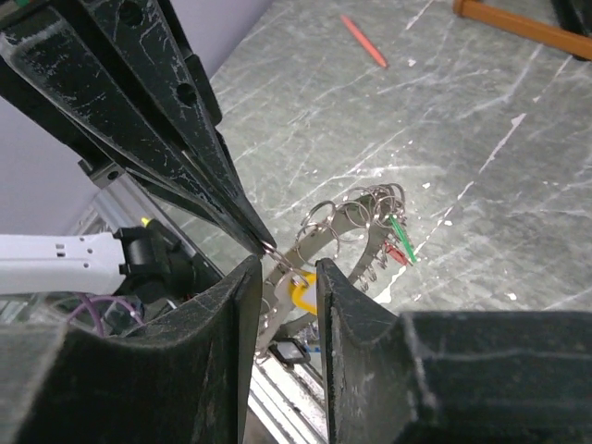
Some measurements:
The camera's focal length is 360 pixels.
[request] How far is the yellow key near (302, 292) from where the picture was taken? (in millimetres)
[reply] 189mm
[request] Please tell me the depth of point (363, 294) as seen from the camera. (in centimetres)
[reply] 10.1cm
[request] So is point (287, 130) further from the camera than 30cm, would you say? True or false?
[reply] True
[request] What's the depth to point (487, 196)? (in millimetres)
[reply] 457mm
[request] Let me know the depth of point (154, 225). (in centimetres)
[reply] 60.7cm
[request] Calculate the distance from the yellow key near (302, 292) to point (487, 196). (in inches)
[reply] 14.2in
